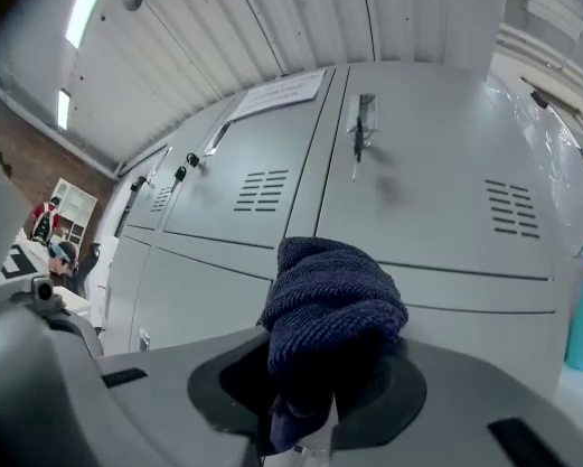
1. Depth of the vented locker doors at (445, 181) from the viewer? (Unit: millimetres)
~129 mm
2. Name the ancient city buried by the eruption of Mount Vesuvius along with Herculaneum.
Pompeii
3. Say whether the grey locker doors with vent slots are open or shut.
Shut
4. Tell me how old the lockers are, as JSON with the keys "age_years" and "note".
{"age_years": null, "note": "The lockers' age can't be told from the photo."}
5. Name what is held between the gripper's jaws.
A dark blue cloth
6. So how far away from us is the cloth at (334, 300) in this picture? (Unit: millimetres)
~67 mm
